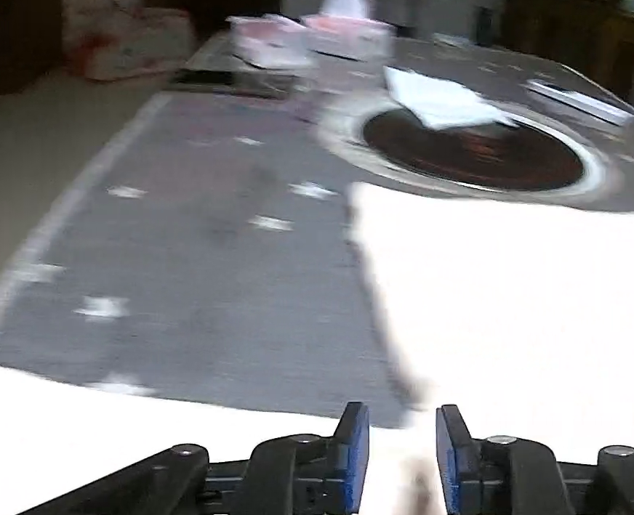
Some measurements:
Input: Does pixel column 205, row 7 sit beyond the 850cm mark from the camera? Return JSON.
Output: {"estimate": false}
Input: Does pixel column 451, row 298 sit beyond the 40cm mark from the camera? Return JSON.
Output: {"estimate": false}
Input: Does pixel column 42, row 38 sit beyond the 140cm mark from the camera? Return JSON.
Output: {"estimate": true}
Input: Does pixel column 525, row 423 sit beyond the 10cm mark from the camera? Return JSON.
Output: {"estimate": true}
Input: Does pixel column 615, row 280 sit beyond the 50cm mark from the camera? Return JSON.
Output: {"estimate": false}
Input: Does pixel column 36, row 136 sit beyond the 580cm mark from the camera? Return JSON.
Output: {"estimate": false}
